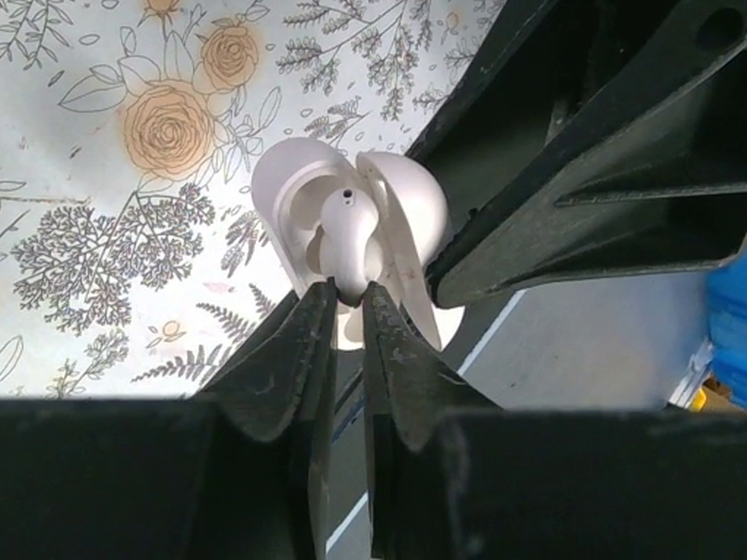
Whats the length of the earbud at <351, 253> 1.0 inches
